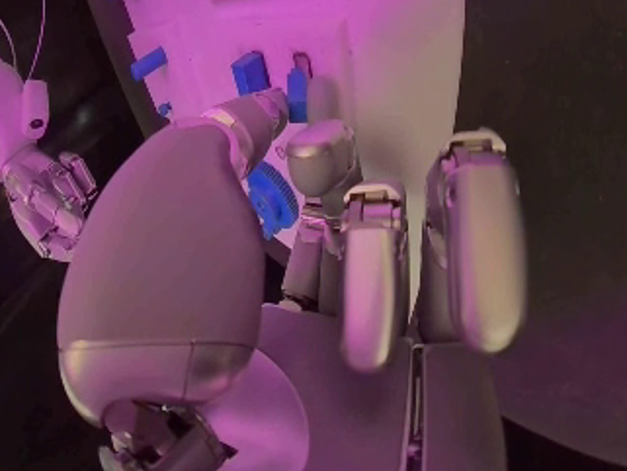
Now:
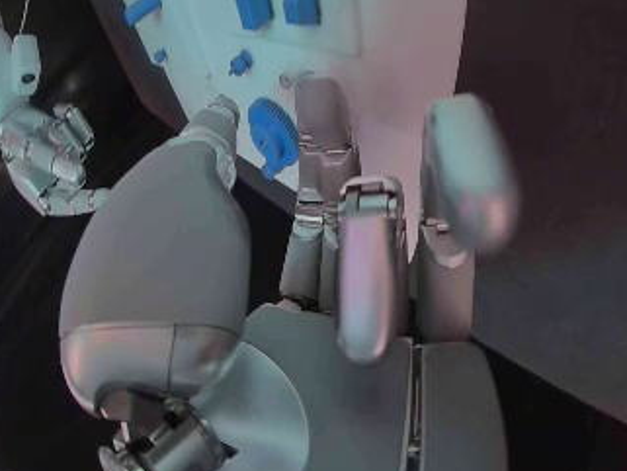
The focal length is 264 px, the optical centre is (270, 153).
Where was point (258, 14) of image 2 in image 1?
[256, 86]
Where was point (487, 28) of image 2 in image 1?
[477, 109]
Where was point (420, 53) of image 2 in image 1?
[411, 133]
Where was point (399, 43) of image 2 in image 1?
[390, 123]
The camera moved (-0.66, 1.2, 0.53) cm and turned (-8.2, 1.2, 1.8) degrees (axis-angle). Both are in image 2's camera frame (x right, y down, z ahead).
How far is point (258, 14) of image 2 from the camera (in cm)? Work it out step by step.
Match in image 1: (256, 86)
Lens distortion: too large to triangulate
Estimated depth ≈ 15.0 cm
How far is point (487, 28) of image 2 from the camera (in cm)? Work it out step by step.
Match in image 1: (477, 109)
Lens distortion: too large to triangulate
Estimated depth ≈ 8.7 cm
